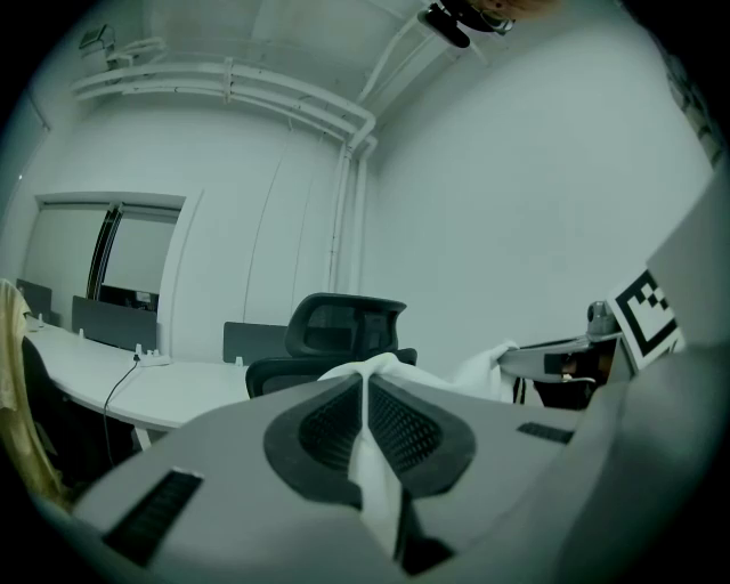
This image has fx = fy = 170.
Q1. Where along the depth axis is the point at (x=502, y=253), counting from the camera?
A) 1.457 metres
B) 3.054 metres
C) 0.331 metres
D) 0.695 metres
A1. D

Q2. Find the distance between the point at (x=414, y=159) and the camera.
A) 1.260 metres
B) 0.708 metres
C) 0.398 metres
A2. A

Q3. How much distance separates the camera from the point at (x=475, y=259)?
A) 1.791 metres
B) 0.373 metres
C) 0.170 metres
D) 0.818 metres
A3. D

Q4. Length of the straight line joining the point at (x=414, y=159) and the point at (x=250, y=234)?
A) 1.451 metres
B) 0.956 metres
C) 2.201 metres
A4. A

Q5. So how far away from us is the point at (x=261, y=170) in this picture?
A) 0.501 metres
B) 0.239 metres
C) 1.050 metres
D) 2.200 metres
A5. C

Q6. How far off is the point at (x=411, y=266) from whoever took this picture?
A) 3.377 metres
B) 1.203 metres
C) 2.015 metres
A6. B

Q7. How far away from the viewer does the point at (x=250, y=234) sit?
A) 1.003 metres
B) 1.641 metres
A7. A

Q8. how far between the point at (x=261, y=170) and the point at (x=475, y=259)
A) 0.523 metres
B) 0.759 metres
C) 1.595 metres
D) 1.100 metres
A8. C

